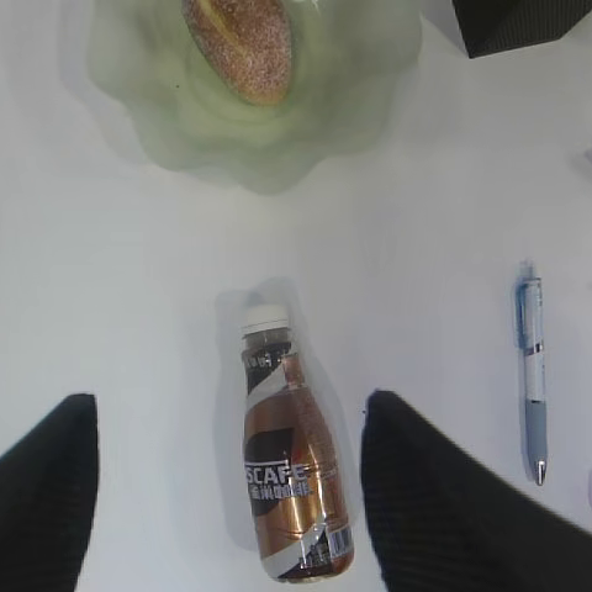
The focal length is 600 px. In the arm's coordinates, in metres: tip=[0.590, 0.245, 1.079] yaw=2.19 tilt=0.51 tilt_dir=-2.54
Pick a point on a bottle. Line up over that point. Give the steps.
Bottle: at (296, 493)
Where the gripper would land: (218, 385)
Error right in the picture ≈ 0.045 m
Error up in the picture ≈ -0.061 m
Picture right, in the arm's axes = (cos(yaw), sin(yaw)) = (cos(2.19), sin(2.19)) = (-0.580, 0.814)
Picture up, in the arm's axes = (-sin(yaw), cos(yaw)) = (-0.814, -0.580)
Move = error right · picture right + error up · picture up = 0.045 · (-0.580, 0.814) + (-0.061) · (-0.814, -0.580) = (0.024, 0.072) m
New position = tip + move = (0.590, 0.245) + (0.024, 0.072) = (0.614, 0.317) m
Distance to move = √(0.024² + 0.072²) = 0.076 m
Already lined up (within 0.02 m)? 0.076 ≥ 0.02, so no
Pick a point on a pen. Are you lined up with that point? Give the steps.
Pen: at (529, 292)
Where the gripper would land: (218, 385)
Error right in the picture ≈ 0.213 m
Error up in the picture ≈ 0.065 m
Picture right, in the arm's axes = (cos(yaw), sin(yaw)) = (cos(2.19), sin(2.19)) = (-0.580, 0.814)
Picture up, in the arm's axes = (-sin(yaw), cos(yaw)) = (-0.814, -0.580)
Move = error right · picture right + error up · picture up = 0.213 · (-0.580, 0.814) + 0.065 · (-0.814, -0.580) = (-0.176, 0.136) m
New position = tip + move = (0.590, 0.245) + (-0.176, 0.136) = (0.414, 0.381) m
Distance to move = √((-0.176)² + 0.136²) = 0.222 m
Lined up (within 0.02 m)? 0.222 ≥ 0.02, so no
